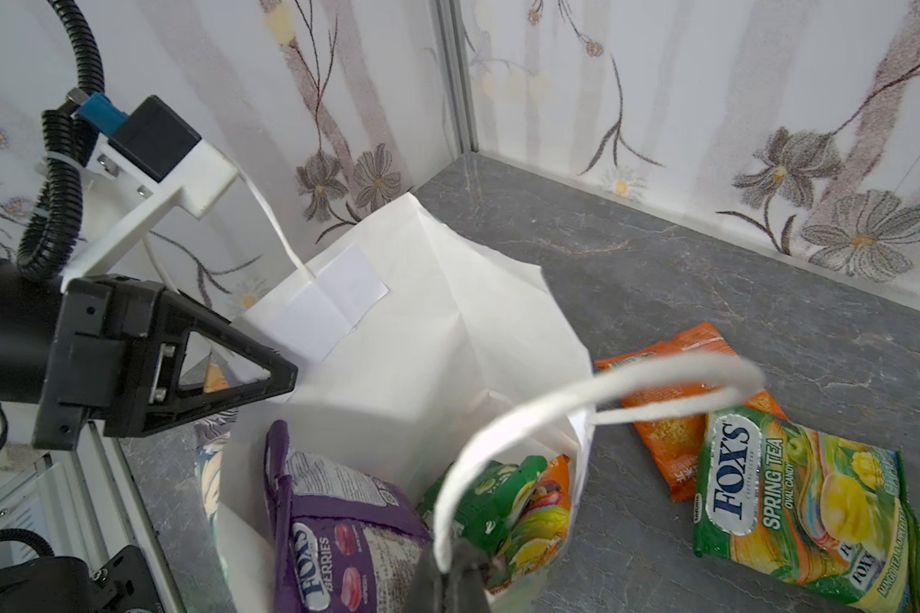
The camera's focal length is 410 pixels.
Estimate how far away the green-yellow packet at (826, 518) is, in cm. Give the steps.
Real size ≈ 12.5 cm
Endpoints: (799, 585), (857, 442)
Apparent size = √((857 - 799)² + (585 - 442)²) = 154 px
Distance = focal length · real size / apparent size = 410 · 12.5 / 154 = 33.3 cm
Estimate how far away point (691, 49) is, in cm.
47.0
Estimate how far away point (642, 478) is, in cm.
38.2
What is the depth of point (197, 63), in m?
0.471
